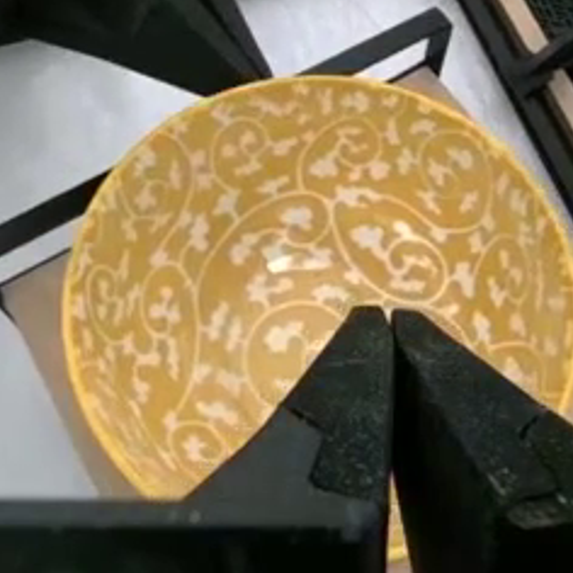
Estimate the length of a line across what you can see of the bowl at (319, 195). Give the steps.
Real size ≈ 12.5 cm
Edges: (64, 325), (557, 212)
Apparent size = √((557 − 64)² + (325 − 212)²) = 506 px
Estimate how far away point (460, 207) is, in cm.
22.0
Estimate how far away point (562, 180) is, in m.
0.483
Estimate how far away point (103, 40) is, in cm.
23.2
